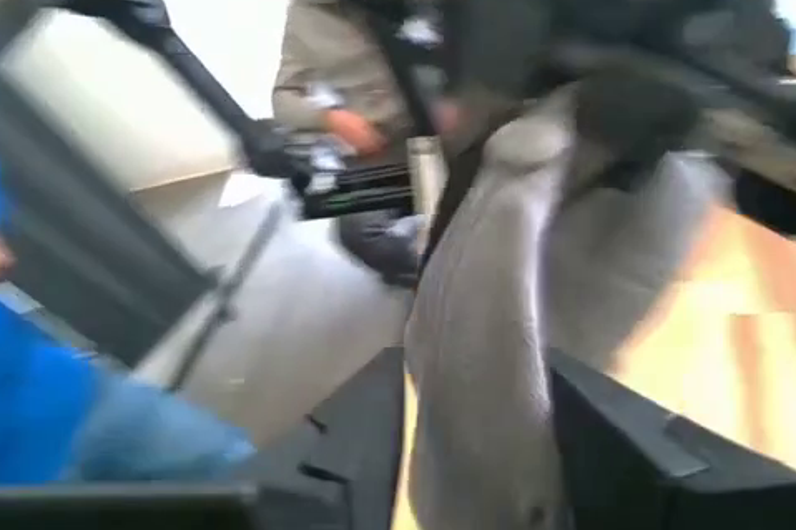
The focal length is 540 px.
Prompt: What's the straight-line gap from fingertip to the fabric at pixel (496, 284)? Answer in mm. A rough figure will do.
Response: I'd put it at 19 millimeters.

